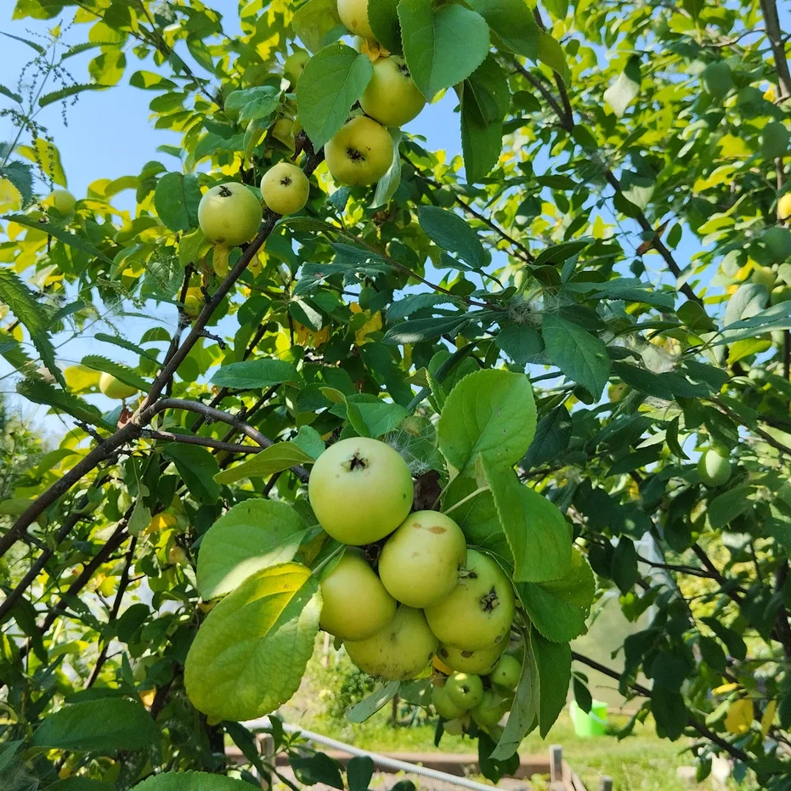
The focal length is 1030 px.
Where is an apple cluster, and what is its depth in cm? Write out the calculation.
Pixel: (410, 584)
Edge pixels: (326, 449), (494, 722)
Size in the image = sqrt((494 - 326)**2 + (722 - 449)**2) = 321 px
Actual size ~ 14.8 cm
Depth = focal length * actual size / size in the image = 1030 * 14.8 / 321 = 47.5 cm
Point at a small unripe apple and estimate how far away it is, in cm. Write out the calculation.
Pixel: (360, 490)
Edge pixels: (355, 545), (364, 437)
Size in the image = sqrt((364 - 355)**2 + (545 - 437)**2) = 108 px
Actual size ~ 4.9 cm
Depth = focal length * actual size / size in the image = 1030 * 4.9 / 108 = 46.7 cm
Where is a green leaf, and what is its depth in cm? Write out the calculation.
Pixel: (254, 645)
Edge pixels: (208, 713), (307, 568)
Size in the image = sqrt((307 - 208)**2 + (713 - 568)**2) = 176 px
Actual size ~ 7.7 cm
Depth = focal length * actual size / size in the image = 1030 * 7.7 / 176 = 45.1 cm
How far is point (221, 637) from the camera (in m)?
0.452
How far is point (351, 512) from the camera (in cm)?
45.7
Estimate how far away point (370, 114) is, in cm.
61.2
